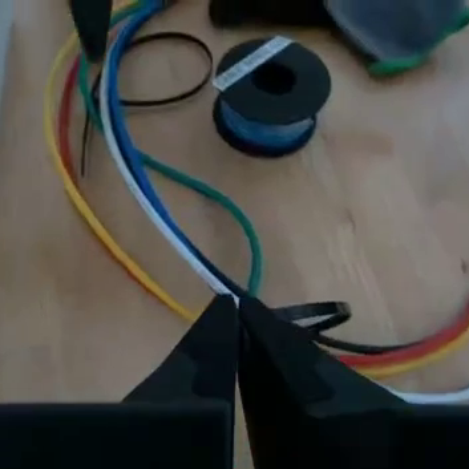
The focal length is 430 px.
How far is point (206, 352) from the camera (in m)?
0.074
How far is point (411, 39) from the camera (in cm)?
30.0
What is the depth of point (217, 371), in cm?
6.7
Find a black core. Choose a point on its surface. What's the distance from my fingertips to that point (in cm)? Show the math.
Where the fingertips would meet: at (237, 313), depth ≈ 10.9 cm
Black core: at (269, 98), depth ≈ 25.5 cm
Forward = object depth − fingertip depth = 25.5 − 10.9 = 14.6 cm
Right of the fingertips ≈ 3.3 cm
Down from the fingertips ≈ -10.2 cm
Total distance = √(forward² + right² + down²) = √(14.6² + 3.3² + (-10.2)²) = 18.1 cm
